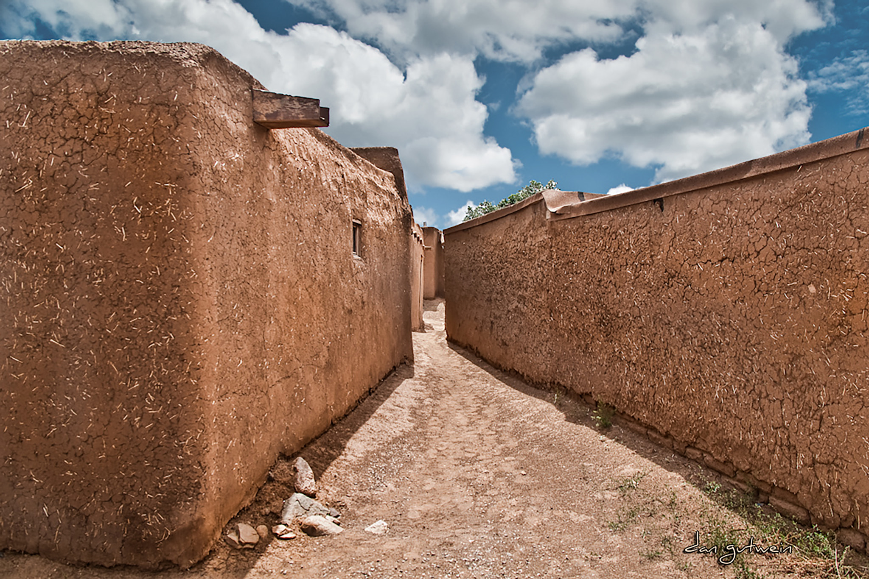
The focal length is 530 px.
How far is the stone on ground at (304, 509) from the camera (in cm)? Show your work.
Opposite edges: (279, 521), (327, 508)
Physical size ≈ 34.2 cm
Apparent size = √((327 - 279)² + (521 - 508)²) = 50 px
Distance = focal length × physical size / apparent size = 530 × 34.2 / 50 = 362.5 cm
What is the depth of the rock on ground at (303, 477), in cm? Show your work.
Opposite edges: (301, 456), (307, 496)
Physical size ≈ 29.0 cm
Apparent size = √((307 - 301)² + (496 - 456)²) = 40 px
Distance = focal length × physical size / apparent size = 530 × 29.0 / 40 = 384.2 cm
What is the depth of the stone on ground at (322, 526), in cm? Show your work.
Opposite edges: (302, 530), (340, 526)
Physical size ≈ 25.7 cm
Apparent size = √((340 - 302)² + (530 - 526)²) = 38 px
Distance = focal length × physical size / apparent size = 530 × 25.7 / 38 = 358.4 cm
